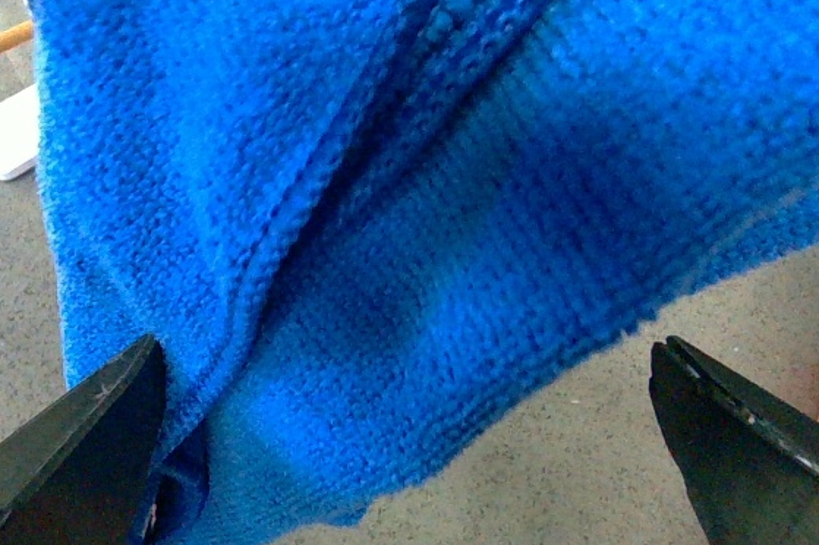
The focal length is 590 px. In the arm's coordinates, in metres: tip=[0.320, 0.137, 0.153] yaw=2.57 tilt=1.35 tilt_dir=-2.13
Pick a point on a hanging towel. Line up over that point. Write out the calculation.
Hanging towel: pixel (394, 186)
Where the gripper would land: (396, 351)
Offset right in the picture ≈ -0.001 m
Offset up in the picture ≈ -0.003 m
Picture right, in the arm's axes = (cos(yaw), sin(yaw)) = (cos(2.57), sin(2.57)) = (-0.841, 0.541)
Picture up, in the arm's axes = (-sin(yaw), cos(yaw)) = (-0.541, -0.841)
Move = offset right × picture right + offset up × picture up = -0.001 × (-0.841, 0.541) + (-0.003) × (-0.541, -0.841) = (0.002, 0.002) m
Target = tip + move = (0.320, 0.137) + (0.002, 0.002) = (0.322, 0.139) m
Distance to move = √(0.002² + 0.002²) = 0.003 m
Lined up to begin with (within 0.02 m)? 0.003 < 0.02, so yes
